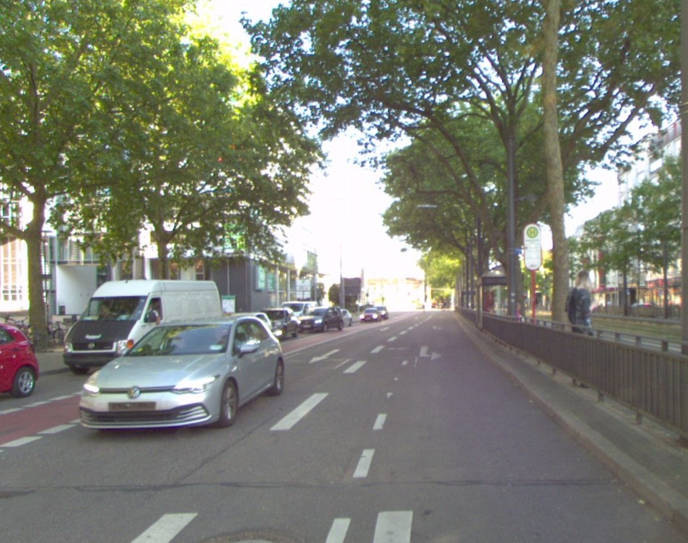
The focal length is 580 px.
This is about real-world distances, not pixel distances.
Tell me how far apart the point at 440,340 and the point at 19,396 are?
16.6 meters

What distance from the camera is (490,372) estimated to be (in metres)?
12.8

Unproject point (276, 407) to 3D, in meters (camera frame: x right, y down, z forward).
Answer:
(-1.07, 2.30, 9.74)

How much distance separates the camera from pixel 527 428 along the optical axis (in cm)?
718

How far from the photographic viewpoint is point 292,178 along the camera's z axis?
112 ft

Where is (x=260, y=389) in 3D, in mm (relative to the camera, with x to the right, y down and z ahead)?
(-1235, 1851, 9067)

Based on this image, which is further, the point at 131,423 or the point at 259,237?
the point at 259,237

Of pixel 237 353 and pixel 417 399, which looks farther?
pixel 417 399

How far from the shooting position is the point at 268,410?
31.2ft

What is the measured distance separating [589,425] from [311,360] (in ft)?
39.4

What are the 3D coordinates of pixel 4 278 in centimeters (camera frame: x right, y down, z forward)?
(-3597, 102, 6685)

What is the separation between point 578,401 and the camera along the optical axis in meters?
8.06

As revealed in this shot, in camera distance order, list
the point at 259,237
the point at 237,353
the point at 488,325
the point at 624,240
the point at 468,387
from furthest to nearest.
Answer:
the point at 624,240
the point at 259,237
the point at 488,325
the point at 468,387
the point at 237,353

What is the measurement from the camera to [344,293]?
67545 millimetres

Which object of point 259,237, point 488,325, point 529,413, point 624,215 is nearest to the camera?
point 529,413

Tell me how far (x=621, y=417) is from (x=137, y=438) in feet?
19.5

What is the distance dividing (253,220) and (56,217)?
364 inches

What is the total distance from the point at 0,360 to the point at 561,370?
9.87 m

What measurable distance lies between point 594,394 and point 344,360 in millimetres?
10773

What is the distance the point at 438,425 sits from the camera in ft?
25.2

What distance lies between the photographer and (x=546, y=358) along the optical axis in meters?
10.6

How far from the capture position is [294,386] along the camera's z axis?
12331mm

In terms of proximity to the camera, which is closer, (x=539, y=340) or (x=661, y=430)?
(x=661, y=430)
